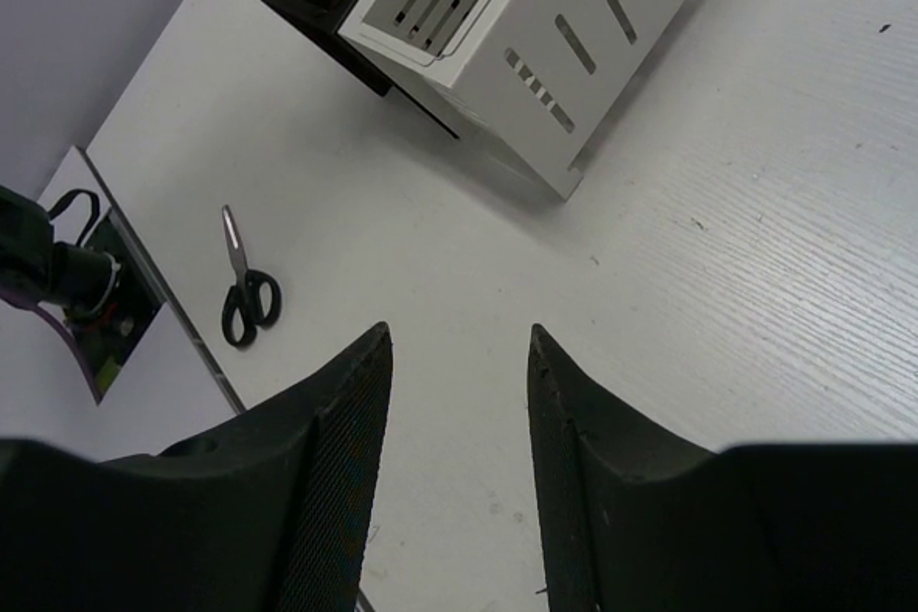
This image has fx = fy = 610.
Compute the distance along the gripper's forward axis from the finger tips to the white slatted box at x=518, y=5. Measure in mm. 191mm in the pointing direction.
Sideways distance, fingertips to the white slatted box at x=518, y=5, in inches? About 0.8in right.
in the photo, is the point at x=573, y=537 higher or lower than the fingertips In the photo, the point at x=573, y=537 appears lower than the fingertips.
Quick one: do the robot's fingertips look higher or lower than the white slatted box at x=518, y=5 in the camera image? In the camera image, the robot's fingertips appear lower than the white slatted box at x=518, y=5.
